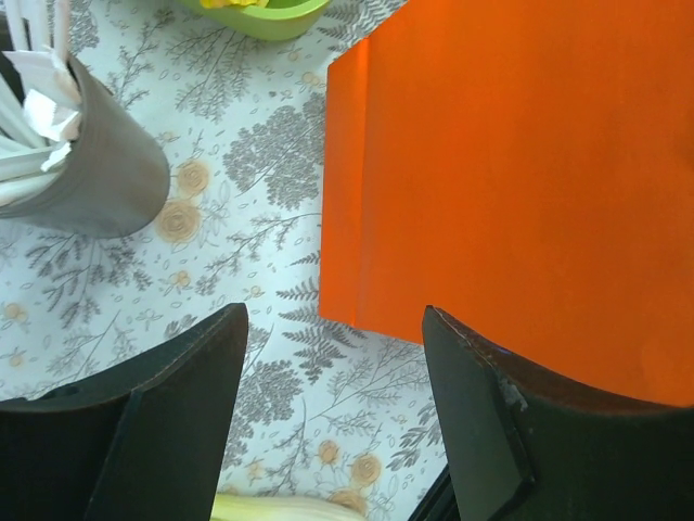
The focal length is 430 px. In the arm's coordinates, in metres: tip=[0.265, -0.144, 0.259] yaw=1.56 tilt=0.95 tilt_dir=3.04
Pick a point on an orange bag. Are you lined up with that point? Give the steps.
Orange bag: at (439, 107)
Where the gripper would land if it went straight down: (305, 302)
Offset right in the image ≈ 0.071 m
Offset up in the image ≈ 0.116 m
Image right, in the arm's axes = (cos(yaw), sin(yaw)) = (cos(1.56), sin(1.56)) = (0.011, 1.000)
Image up, in the arm's axes = (-sin(yaw), cos(yaw)) = (-1.000, 0.011)
Move = offset right * image right + offset up * image up = 0.071 * (0.011, 1.000) + 0.116 * (-1.000, 0.011) = (-0.115, 0.072) m
Goal = tip + move = (0.265, -0.144) + (-0.115, 0.072) = (0.150, -0.072) m
Length of the move = sqrt((-0.115)^2 + 0.072^2) = 0.136 m
Lined up (within 0.02 m)? 0.136 >= 0.02, so no
